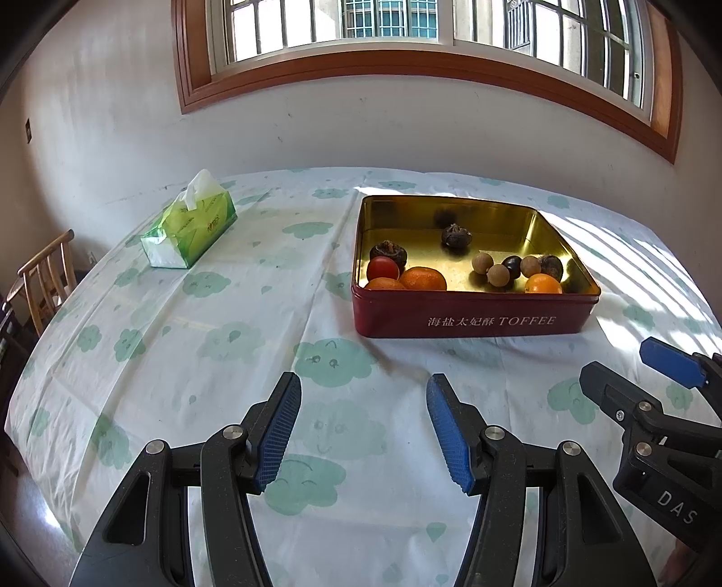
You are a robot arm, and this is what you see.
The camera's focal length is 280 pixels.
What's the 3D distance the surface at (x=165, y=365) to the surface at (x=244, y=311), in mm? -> 99mm
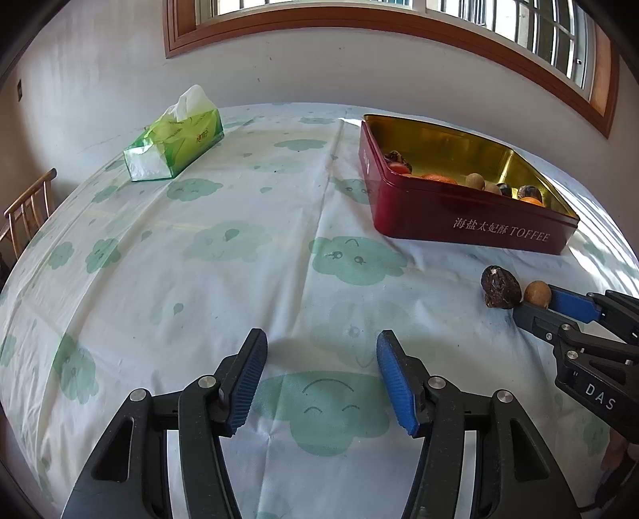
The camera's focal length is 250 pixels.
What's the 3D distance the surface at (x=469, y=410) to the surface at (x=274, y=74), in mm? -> 764mm
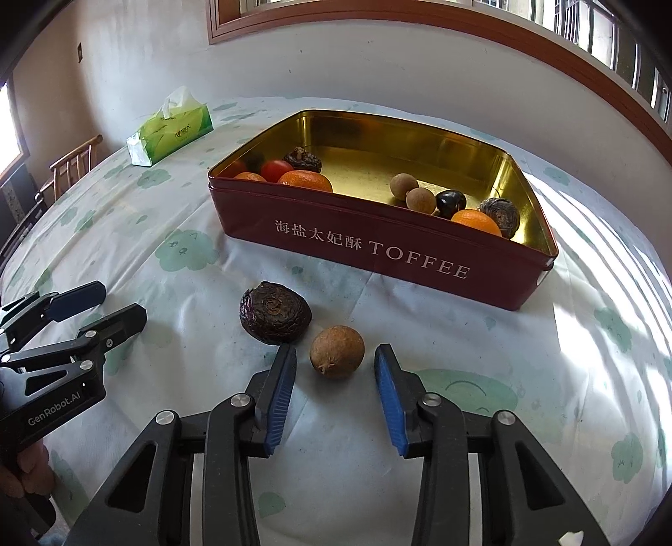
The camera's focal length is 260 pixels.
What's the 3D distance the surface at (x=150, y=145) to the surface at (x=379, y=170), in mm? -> 332mm
